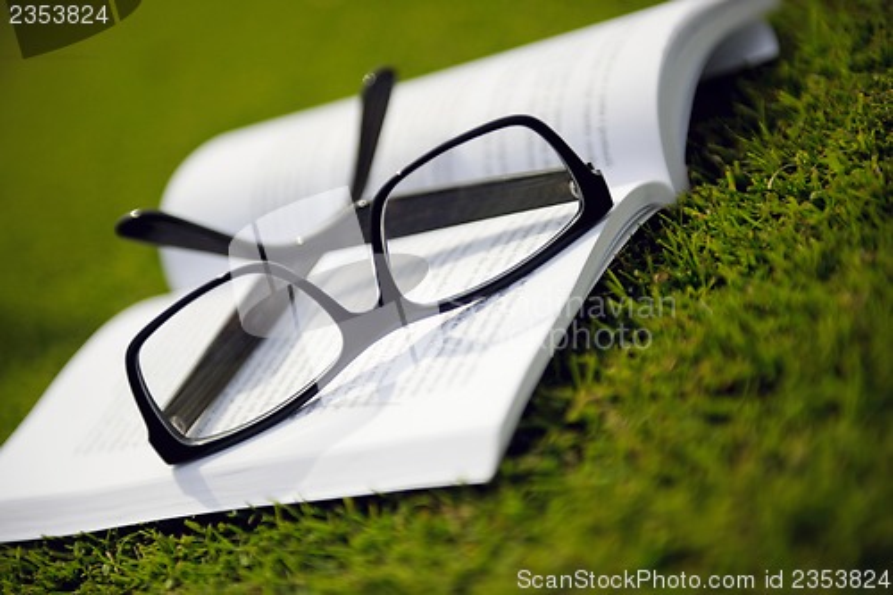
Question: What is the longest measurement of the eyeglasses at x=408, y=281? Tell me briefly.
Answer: About 135 mm.

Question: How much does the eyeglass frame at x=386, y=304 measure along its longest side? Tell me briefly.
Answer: It comes to about 131 mm.

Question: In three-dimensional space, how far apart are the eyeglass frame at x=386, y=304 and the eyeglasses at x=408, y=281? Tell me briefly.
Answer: The distance is about 16 mm.

